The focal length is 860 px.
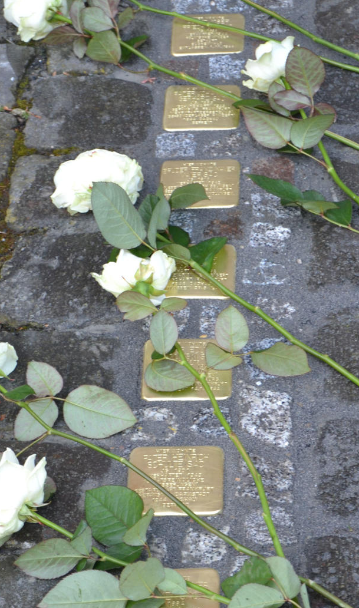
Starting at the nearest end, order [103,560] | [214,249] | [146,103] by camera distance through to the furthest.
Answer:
[103,560], [214,249], [146,103]

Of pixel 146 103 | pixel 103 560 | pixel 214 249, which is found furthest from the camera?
pixel 146 103

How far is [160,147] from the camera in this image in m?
2.11

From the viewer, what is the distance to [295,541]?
1496 millimetres

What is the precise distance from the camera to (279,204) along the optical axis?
198cm

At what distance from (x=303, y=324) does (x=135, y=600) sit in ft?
2.17

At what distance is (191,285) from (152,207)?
0.64ft

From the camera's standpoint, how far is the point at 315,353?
167 centimetres

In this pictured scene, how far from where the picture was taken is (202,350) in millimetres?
1741

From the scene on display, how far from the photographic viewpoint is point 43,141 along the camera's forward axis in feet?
7.08

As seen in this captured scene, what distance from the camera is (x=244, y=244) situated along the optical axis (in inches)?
75.0

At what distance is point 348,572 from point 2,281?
962 mm

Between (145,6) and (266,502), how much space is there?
4.94 ft

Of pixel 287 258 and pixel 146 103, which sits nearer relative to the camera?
pixel 287 258

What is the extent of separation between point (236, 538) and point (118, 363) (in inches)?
17.3

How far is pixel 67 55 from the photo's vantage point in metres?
2.37

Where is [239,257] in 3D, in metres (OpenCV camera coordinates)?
(0.13, -0.10, 1.88)

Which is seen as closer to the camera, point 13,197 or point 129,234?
point 129,234

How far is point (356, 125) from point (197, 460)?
947 mm

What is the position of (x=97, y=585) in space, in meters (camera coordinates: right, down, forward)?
(-0.13, 0.45, 1.38)

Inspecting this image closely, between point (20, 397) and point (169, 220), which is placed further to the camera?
point (169, 220)

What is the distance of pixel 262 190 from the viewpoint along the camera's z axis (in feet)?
6.57

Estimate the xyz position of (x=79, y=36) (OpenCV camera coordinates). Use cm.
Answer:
(-27, -72, 227)
